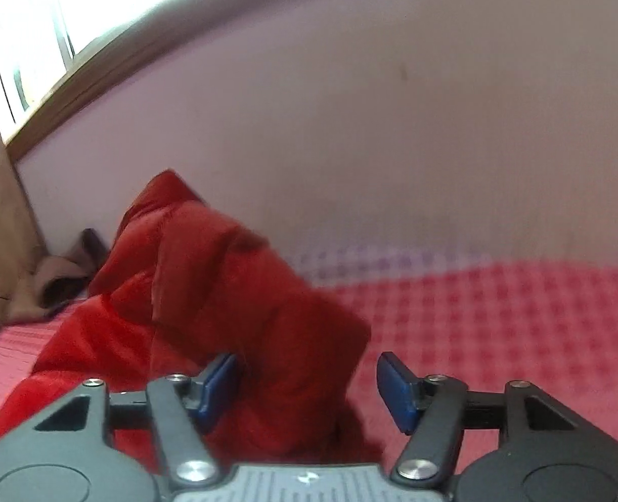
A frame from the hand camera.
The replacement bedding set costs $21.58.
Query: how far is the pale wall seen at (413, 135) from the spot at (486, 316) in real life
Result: approximately 21 centimetres
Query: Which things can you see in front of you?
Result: I can see a bunched-up red cloth item, a checked sheet, a pale wall, part of a window, a brownish cloth-like item and my own gripper.
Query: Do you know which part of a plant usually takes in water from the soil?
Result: The roots usually take in water from the soil.
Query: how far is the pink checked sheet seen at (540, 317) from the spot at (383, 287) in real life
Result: approximately 19 centimetres
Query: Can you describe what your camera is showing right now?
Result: My gripper is open in front of a bunched-up red cloth item on a pink checked sheet, with a pale wall behind and a bright window at the upper left.
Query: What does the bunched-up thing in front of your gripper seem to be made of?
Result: Soft, padded fabric
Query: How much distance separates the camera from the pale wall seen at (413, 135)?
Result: approximately 39 centimetres
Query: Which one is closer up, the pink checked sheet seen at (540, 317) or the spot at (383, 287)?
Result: the pink checked sheet seen at (540, 317)
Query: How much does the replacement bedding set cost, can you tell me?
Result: The replacement bedding set costs $21.58.
